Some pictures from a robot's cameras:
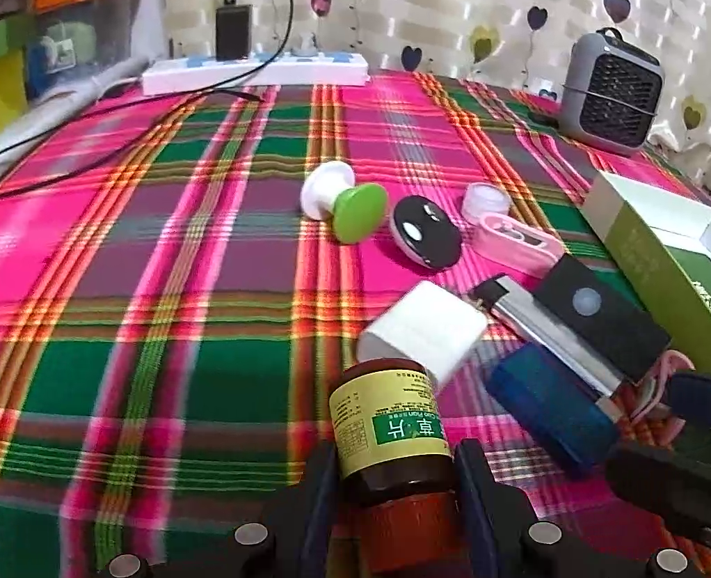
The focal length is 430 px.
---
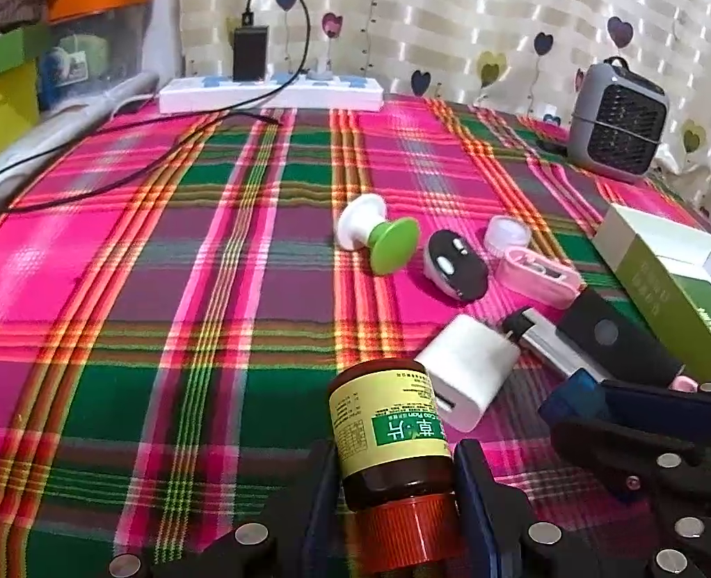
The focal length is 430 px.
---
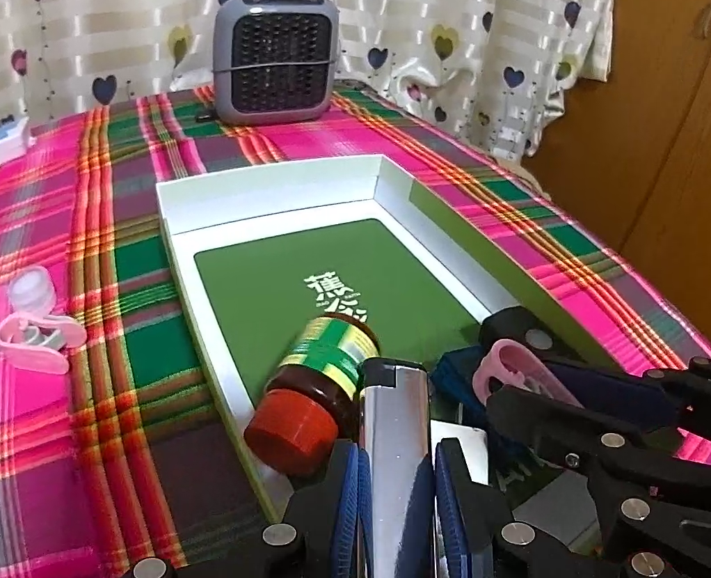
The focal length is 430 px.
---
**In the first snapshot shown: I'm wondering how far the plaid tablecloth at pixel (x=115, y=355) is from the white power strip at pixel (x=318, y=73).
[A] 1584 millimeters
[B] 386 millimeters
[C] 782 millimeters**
B

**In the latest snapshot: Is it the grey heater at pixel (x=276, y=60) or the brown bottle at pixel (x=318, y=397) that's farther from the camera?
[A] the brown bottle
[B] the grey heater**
B

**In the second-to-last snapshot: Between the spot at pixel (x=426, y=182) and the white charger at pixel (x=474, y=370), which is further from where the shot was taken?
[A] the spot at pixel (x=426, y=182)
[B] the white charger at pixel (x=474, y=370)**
A

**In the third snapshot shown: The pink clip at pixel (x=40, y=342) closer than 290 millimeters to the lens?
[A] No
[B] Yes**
B

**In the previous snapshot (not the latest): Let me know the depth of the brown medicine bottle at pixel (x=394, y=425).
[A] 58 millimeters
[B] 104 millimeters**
B

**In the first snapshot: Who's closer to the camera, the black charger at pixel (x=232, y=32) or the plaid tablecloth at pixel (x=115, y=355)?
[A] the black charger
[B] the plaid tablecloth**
B

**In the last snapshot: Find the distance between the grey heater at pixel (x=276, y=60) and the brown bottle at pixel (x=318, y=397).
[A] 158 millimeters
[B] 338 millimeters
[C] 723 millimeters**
B

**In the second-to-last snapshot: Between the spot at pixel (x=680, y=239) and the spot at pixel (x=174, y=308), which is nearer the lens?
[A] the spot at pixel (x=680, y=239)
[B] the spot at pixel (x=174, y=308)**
B

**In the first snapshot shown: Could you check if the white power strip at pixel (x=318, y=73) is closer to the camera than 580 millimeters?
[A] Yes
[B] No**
A

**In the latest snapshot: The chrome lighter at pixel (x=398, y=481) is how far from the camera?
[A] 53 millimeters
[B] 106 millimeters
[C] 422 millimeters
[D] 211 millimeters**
B

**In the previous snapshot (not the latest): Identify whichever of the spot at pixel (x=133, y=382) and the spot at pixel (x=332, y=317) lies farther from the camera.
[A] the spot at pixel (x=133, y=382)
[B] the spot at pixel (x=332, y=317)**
B

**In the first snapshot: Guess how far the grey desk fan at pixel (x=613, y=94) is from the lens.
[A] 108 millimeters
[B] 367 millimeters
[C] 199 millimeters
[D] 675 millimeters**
B

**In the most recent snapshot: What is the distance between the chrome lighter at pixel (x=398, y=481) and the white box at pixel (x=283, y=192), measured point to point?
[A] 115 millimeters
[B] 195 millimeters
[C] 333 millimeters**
B

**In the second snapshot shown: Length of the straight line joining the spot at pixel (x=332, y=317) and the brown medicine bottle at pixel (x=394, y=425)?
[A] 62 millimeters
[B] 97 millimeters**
B

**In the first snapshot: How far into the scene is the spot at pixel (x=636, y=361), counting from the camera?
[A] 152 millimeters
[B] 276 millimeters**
A

